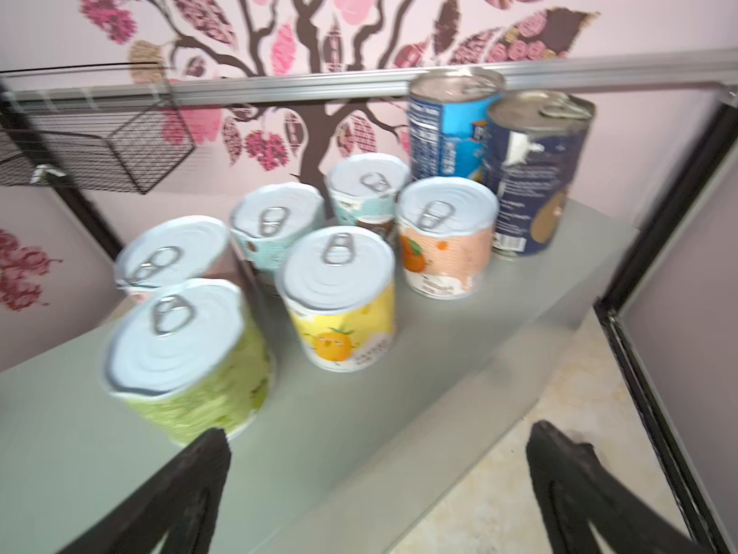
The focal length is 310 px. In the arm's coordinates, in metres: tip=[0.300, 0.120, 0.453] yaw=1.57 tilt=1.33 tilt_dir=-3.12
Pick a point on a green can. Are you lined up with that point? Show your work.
Green can: at (187, 365)
Spot straight below the gripper: (390, 521)
Offset right in the picture ≈ -0.099 m
Offset up in the picture ≈ 0.051 m
Picture right, in the arm's axes = (cos(yaw), sin(yaw)) = (cos(1.57), sin(1.57)) = (0.001, 1.000)
Picture up, in the arm's axes = (-sin(yaw), cos(yaw)) = (-1.000, 0.001)
Move = offset right × picture right + offset up × picture up = -0.099 × (0.001, 1.000) + 0.051 × (-1.000, 0.001) = (-0.051, -0.099) m
Goal = tip + move = (0.300, 0.120) + (-0.051, -0.099) = (0.249, 0.021) m
Distance to move = √((-0.051)² + (-0.099)²) = 0.111 m
Lined up (within 0.02 m)? 0.111 ≥ 0.02, so no
